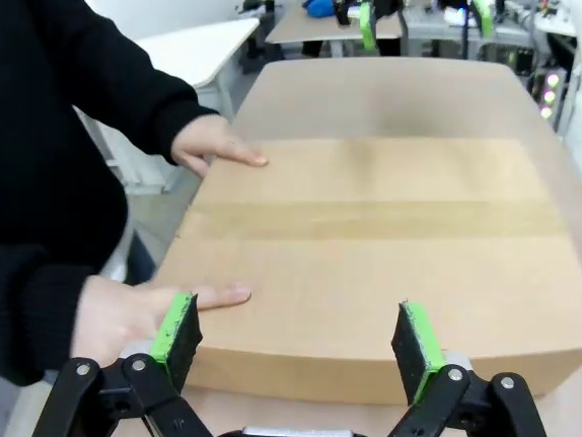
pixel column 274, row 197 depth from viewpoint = 338 mm
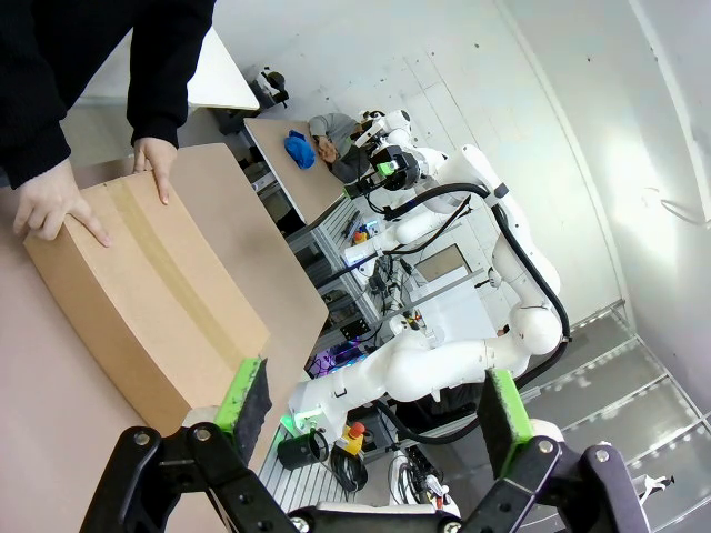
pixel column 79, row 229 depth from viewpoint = 398 mm
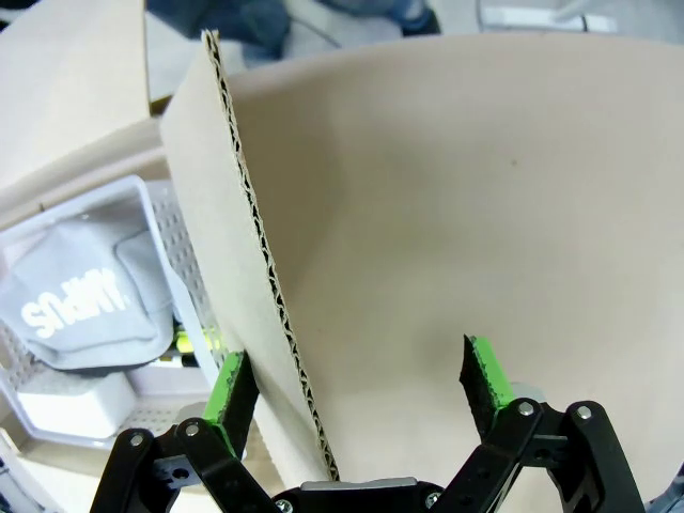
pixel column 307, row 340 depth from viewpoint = 313 mm
